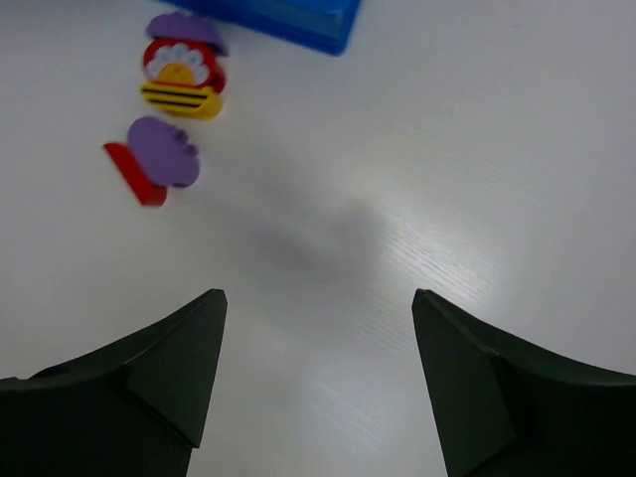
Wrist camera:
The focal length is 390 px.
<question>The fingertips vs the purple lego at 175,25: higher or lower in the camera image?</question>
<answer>lower</answer>
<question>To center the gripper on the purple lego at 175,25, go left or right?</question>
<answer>left</answer>
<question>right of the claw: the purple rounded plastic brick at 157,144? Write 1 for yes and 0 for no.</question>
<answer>0</answer>
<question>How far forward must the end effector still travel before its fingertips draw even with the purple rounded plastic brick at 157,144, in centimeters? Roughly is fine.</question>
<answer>approx. 20 cm</answer>
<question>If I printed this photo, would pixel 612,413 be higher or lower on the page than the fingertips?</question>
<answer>lower</answer>
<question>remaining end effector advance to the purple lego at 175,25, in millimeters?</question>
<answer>approx. 269 mm</answer>
